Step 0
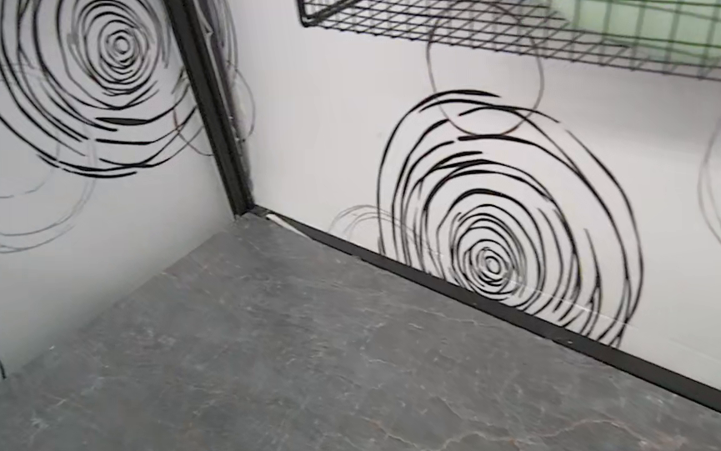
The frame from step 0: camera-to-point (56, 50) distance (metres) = 0.675
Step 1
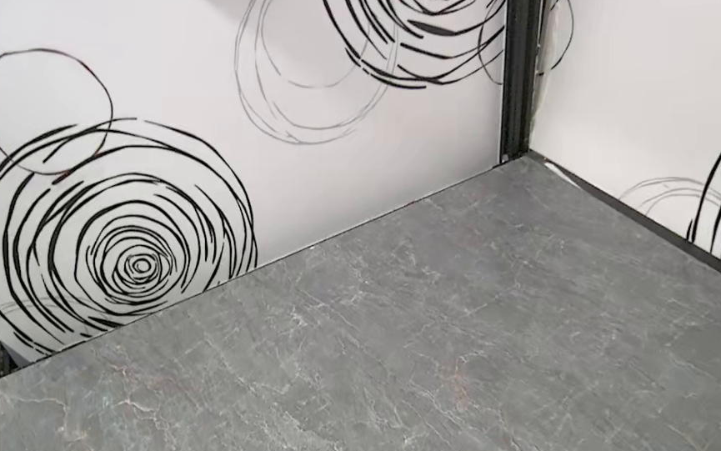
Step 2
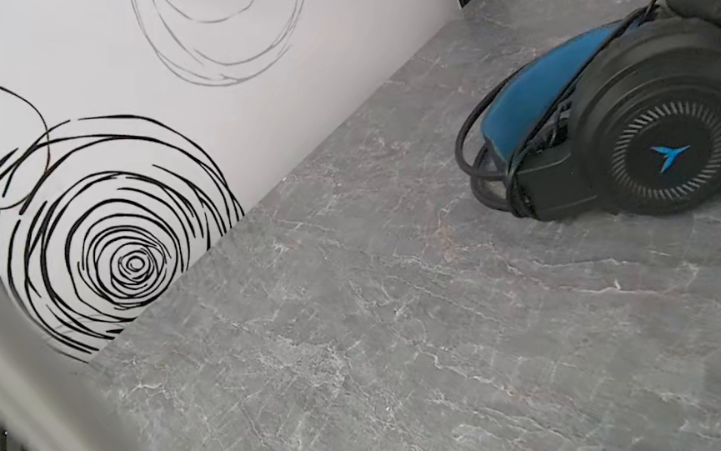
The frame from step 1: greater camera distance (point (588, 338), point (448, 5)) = point (448, 5)
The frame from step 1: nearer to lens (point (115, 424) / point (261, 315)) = point (115, 424)
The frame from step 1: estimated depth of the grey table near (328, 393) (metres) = 0.505
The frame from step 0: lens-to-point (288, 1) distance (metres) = 0.679
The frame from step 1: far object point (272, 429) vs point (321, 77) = point (321, 77)
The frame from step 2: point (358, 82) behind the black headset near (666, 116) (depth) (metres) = 0.445
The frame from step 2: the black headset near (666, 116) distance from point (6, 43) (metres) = 0.578
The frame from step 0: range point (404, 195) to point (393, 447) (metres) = 0.299
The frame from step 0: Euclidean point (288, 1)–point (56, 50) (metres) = 0.277
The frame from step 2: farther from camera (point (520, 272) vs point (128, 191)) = point (128, 191)
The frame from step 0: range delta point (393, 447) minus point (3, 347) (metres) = -0.214
